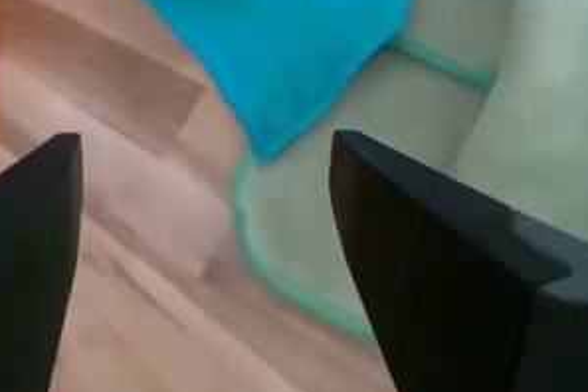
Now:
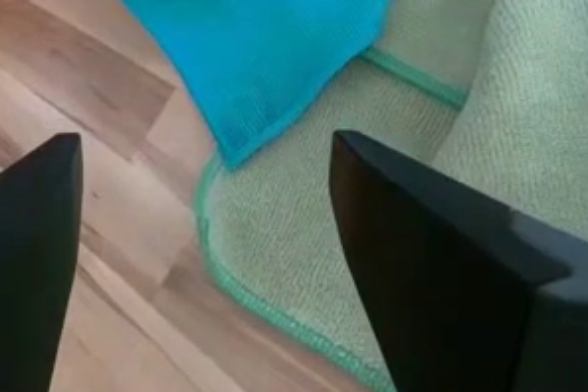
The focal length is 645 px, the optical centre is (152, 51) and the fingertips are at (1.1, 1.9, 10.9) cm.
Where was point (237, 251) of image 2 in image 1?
[273, 242]
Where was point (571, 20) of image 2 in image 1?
out of view
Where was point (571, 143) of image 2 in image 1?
out of view
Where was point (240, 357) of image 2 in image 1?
[282, 346]
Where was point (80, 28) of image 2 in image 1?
[111, 35]
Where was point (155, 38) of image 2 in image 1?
[182, 39]
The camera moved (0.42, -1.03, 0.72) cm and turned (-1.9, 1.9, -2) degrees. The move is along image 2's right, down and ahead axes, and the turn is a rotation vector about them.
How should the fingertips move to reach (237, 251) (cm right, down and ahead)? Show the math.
Match in image 1: (273, 242)
Lens distortion: small
With the camera's turn undone = (273, 242) rotated by (1.9, -1.9, 2) degrees = (244, 222)
Shift in y = 222 - 251 = -29 px
Pixels from centre = 222 - 51 = 171 px
Depth = (focal length × move down - pixels from centre × move ahead) / shift = (645 × (-1.03) - 171 × 0.72) / (-29) = (-664.35 - 123.12) / (-29) = -787.47 / (-29) = 27.2 cm
Right of the camera = (x - centre x) × depth / focal length = (237 - 152) × 27.2 / 645 = 3.6 cm
Down from the camera = (y - centre y) × depth / focal length = (251 - 51) × 27.2 / 645 = 8.4 cm
Offset = (right, down, depth) - fingertips = (3.6, 8.4, 27.2) - (1.1, 1.9, 10.9) = (2.5, 6.5, 16.3) cm
Between the fingers? no
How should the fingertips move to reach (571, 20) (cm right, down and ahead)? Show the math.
Match in image 1: out of view, so can't triangulate
Depth by eye ≈ 22.3 cm
Right of the camera = (x - centre x) × depth / focal length = (571 - 152) × 22.3 / 645 = 14.5 cm
Down from the camera = (y - centre y) × depth / focal length = (20 - 51) × 22.3 / 645 = -1.1 cm
Offset = (right, down, depth) - fingertips = (14.5, -1.1, 22.3) - (1.1, 1.9, 10.9) = (13.4, -3.0, 11.4) cm
Between the fingers? no
